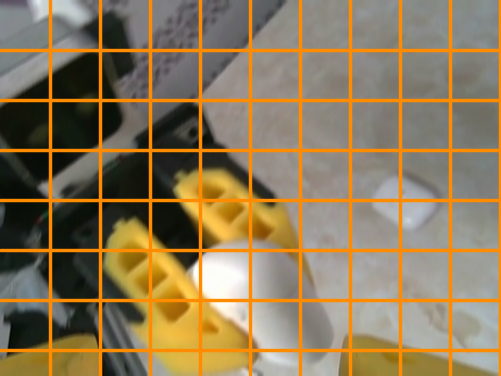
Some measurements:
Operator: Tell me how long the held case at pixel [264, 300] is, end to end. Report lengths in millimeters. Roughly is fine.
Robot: 48
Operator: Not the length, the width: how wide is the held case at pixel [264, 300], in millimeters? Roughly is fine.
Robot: 27
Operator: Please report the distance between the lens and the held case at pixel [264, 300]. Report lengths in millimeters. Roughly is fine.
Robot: 124
